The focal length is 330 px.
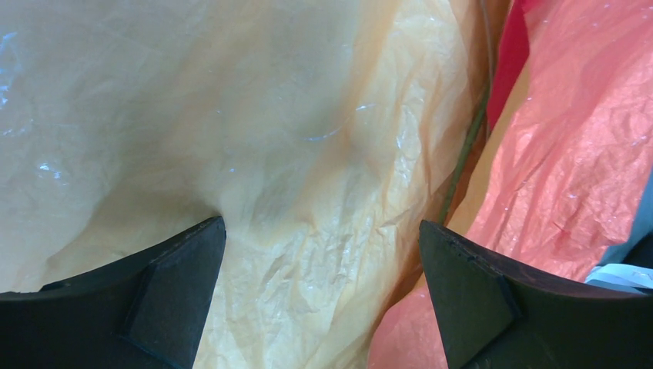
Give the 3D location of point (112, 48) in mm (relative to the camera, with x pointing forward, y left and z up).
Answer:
(102, 66, 42)

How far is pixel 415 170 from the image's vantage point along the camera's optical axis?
0.194 metres

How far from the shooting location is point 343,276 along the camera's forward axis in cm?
20.6

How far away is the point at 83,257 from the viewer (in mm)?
131

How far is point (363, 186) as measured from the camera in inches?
7.16

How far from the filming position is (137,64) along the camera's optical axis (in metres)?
0.107

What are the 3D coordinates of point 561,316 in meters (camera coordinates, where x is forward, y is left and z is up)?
(0.060, -0.043, -0.024)

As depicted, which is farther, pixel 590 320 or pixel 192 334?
pixel 192 334

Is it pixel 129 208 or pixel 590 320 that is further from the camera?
pixel 129 208

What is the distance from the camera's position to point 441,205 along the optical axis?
0.220 metres

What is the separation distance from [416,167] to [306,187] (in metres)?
0.070

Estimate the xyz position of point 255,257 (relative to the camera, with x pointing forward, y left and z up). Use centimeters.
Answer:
(17.0, 3.6, -3.7)

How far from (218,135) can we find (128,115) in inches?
1.23

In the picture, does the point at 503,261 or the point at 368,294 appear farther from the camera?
the point at 368,294

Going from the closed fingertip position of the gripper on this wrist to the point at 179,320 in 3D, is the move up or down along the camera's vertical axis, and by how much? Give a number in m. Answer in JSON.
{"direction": "down", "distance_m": 0.025}

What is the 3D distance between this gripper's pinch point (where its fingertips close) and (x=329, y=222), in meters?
0.033

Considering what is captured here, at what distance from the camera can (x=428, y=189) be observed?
0.207 meters

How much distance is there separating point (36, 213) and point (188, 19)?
0.086m

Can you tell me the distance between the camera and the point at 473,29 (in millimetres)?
164

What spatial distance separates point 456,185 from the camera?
0.217 m

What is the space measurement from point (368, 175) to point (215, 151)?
0.082 meters

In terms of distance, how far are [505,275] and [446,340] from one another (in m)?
0.048

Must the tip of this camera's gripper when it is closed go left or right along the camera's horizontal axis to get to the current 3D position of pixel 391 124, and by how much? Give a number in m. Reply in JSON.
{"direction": "right", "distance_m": 0.037}

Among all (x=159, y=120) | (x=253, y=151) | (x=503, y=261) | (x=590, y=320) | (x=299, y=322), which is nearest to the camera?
(x=590, y=320)

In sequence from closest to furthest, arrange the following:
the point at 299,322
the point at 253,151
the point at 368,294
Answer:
the point at 253,151
the point at 299,322
the point at 368,294

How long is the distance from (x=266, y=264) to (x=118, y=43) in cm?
11.8

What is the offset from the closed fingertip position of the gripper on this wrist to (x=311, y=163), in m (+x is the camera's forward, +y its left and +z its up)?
(0.009, 0.004, 0.029)
